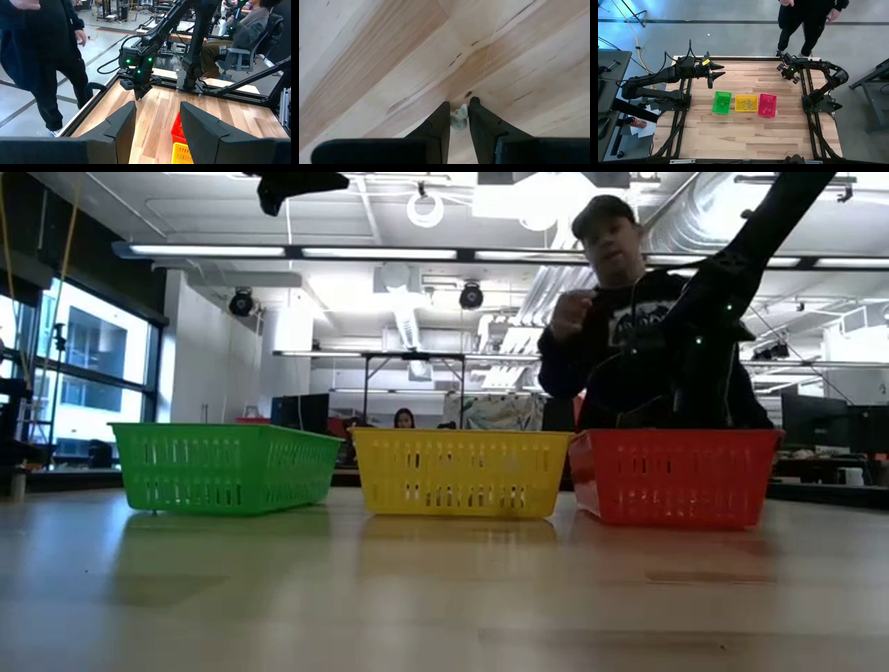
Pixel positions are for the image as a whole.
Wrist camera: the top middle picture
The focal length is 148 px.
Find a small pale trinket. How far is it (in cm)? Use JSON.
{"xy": [458, 117], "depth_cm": 10.2}
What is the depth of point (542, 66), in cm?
8.6
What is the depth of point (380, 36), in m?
0.095
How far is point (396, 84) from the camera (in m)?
0.107
